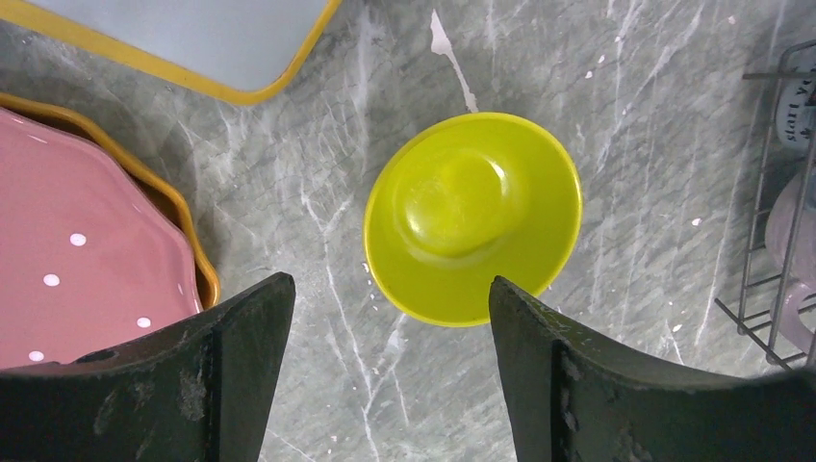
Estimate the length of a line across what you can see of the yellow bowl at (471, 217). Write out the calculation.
Real size ≈ 11.2 cm
Edges: (370, 271), (575, 164)
Size in the image = √((575 - 370)² + (271 - 164)²) = 231 px
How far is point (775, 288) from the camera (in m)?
0.342
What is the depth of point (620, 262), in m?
0.298
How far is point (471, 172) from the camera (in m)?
0.239
